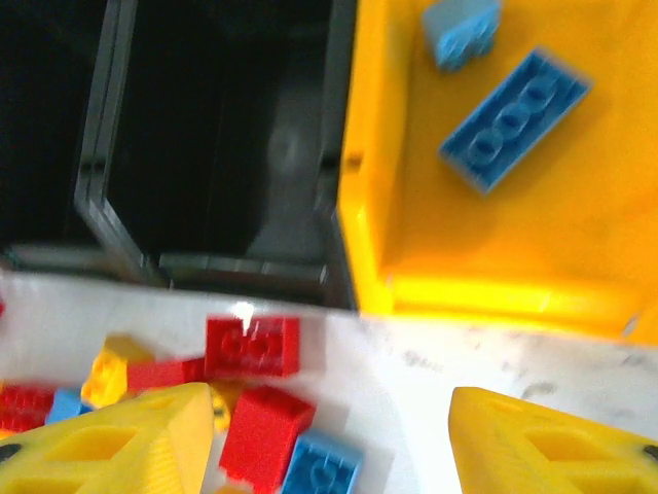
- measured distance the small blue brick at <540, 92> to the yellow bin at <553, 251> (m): 0.073
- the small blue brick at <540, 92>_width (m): 0.031
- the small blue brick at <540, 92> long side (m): 0.064
